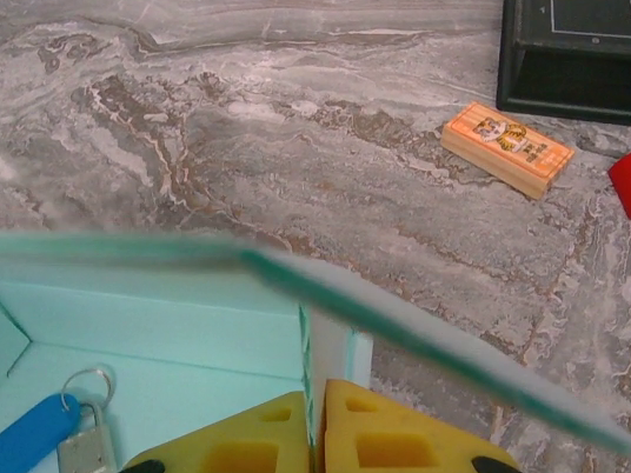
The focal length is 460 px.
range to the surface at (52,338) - 19 centimetres
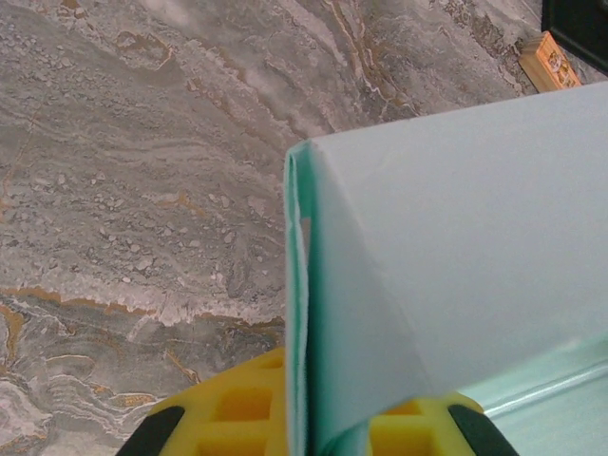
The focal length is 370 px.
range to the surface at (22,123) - 14 centimetres
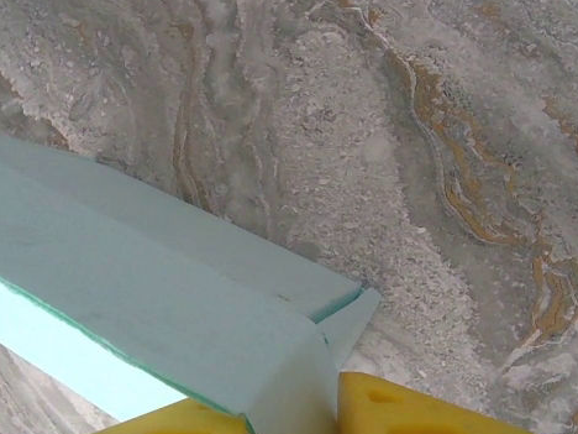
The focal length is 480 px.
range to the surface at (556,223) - 19 centimetres
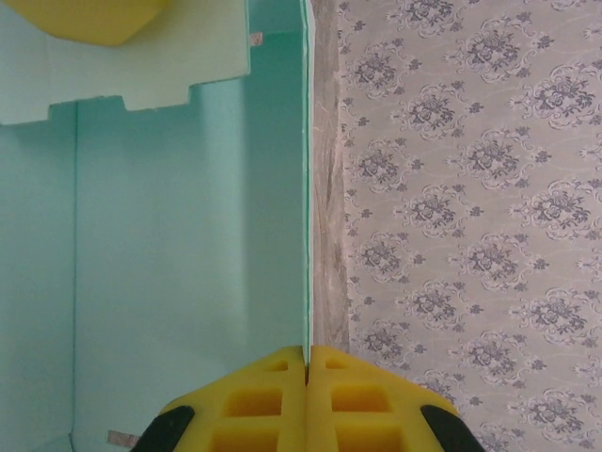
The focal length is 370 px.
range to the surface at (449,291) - 44 centimetres
